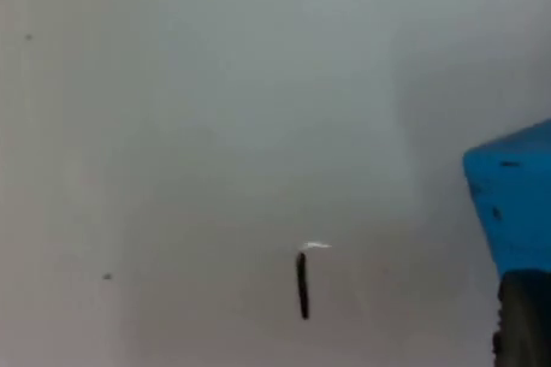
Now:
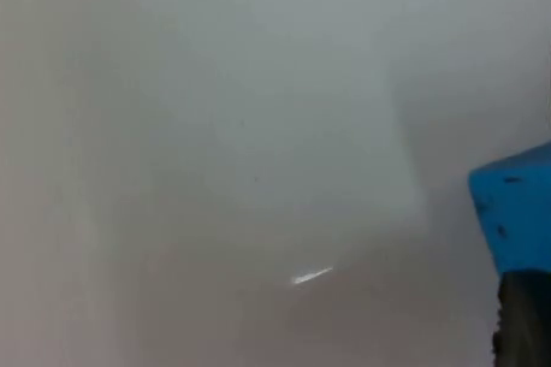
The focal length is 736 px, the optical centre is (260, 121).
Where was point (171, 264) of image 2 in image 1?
[459, 158]
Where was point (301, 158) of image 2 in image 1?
out of view
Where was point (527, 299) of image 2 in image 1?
on the gripper
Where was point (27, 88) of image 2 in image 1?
out of view
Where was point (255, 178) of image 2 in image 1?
[538, 93]
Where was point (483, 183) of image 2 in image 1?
moved
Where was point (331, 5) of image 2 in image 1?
out of view
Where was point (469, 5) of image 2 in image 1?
out of view
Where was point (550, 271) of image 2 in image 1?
on the gripper
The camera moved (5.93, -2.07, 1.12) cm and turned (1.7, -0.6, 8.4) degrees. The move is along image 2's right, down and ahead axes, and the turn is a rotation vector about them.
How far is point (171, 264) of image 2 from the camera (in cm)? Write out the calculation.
Same point in image 1: (459, 158)
Lens distortion: small
Without the rotation = (459, 158) rotated by (-1.7, 0.6, -8.4) degrees = (472, 150)
Parallax in x = 472 - 171 = 301 px
Pixels from centre = 472 - 260 = 212 px
Depth = (focal length · move right - pixels from centre · move ahead) / parallax = (736 · 5.93 - 212 · 1.12) / 301 = (4364.48 - 237.44) / 301 = 4127.04 / 301 = 13.7 cm
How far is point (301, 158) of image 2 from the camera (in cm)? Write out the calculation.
Same point in image 1: out of view, so can't triangulate
Depth ≈ 14.5 cm
